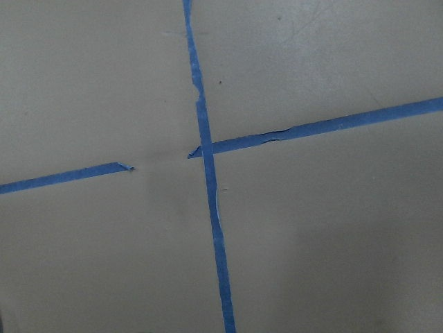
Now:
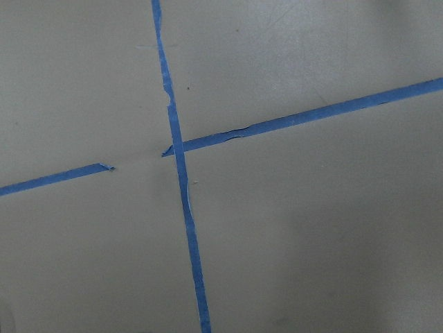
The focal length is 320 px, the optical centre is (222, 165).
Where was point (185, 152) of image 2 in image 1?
[214, 155]
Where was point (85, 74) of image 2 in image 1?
[103, 62]
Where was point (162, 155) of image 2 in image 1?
[188, 157]
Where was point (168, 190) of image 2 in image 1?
[194, 196]
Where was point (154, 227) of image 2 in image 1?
[176, 237]
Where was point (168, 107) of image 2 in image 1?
[197, 103]
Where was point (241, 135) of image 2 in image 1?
[280, 138]
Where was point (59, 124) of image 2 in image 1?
[73, 117]
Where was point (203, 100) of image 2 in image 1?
[237, 96]
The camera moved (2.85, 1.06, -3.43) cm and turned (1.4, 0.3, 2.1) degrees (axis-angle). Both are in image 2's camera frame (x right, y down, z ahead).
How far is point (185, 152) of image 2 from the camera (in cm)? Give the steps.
In image 1: (214, 155)
Lens distortion: small
Corrected for the turn = (214, 155) rotated by (-1.4, -0.3, -2.1) degrees = (212, 163)
Shift in x = 212 − 185 = 27 px
Pixels from centre = 212 − 222 = -10 px
Depth = (focal length × move right − pixels from centre × move ahead) / shift = (320 × 2.85 − (-10) × (-3.43)) / 27 = (912 − 34.3) / 27 = 877.7 / 27 = 32.5 cm
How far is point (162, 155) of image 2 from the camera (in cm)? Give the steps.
In image 1: (188, 157)
Lens distortion: small
Corrected for the turn = (188, 157) rotated by (-1.4, -0.3, -2.1) degrees = (186, 166)
Shift in x = 186 − 162 = 24 px
Pixels from centre = 186 − 222 = -36 px
Depth = (focal length × move right − pixels from centre × move ahead) / shift = (320 × 2.85 − (-36) × (-3.43)) / 24 = (912 − 123.48) / 24 = 788.52 / 24 = 32.9 cm
